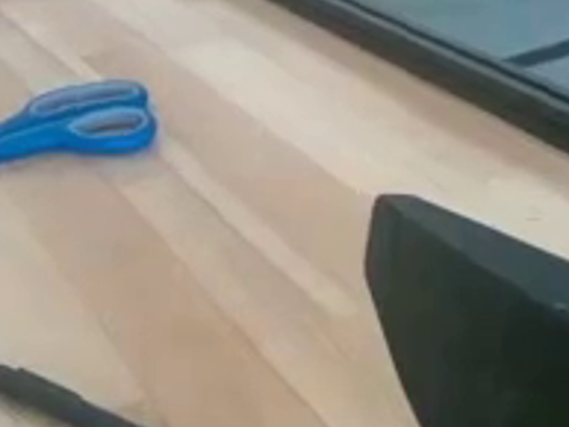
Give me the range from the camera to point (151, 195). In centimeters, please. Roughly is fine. 47 centimeters
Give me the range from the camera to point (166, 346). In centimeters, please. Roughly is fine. 38 centimeters
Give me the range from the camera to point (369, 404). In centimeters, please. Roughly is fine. 36 centimeters
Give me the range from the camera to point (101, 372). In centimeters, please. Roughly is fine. 36 centimeters
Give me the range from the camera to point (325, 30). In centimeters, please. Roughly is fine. 64 centimeters
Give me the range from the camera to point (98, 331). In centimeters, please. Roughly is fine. 38 centimeters
